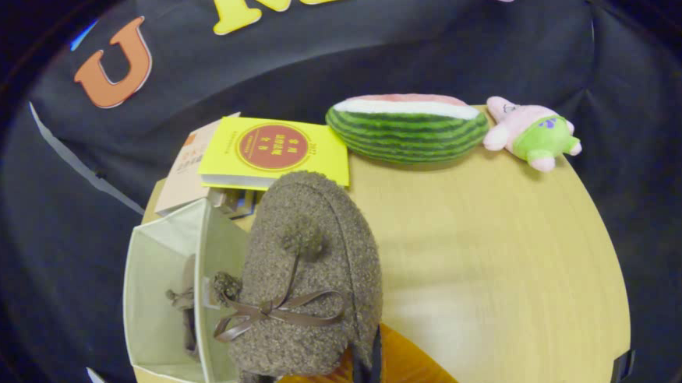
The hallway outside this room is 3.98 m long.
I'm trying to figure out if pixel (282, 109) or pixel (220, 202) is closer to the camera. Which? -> Pixel (220, 202)
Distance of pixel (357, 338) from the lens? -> 100 millimetres
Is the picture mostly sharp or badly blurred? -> Mostly sharp, slightly soft
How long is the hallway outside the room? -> The hallway is 3.98 m long.
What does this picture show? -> A fuzzy brown slipper with a bow and pom-poms is held over a light wooden table, beside an open pale bin and several other items.
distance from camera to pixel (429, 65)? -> 547 millimetres
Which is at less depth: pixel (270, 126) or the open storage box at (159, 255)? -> The open storage box at (159, 255)
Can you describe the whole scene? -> A light wooden table stands against dark fabric, with colourful letter shapes at the top of the view. On the table are a watermelon-shaped plush, a pink and green soft toy, a yellow book-like item and an open pale bin. A fuzzy brown slipper with a bow is in the foreground, and a similar brown item is inside the bin.
